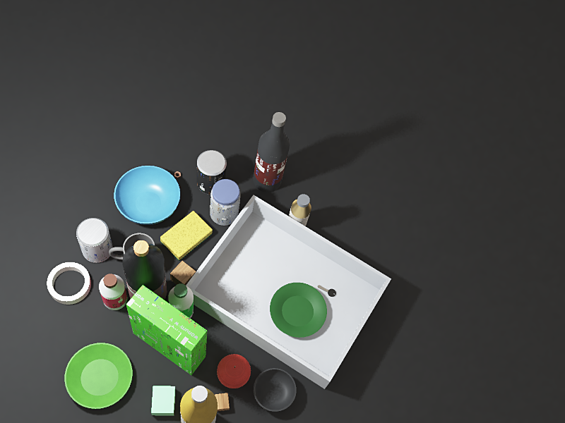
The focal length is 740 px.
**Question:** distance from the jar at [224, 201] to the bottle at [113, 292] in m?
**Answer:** 0.3

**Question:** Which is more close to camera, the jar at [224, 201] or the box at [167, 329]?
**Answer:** box

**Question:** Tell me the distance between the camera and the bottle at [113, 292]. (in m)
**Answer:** 1.7

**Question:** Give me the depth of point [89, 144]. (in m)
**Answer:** 1.9

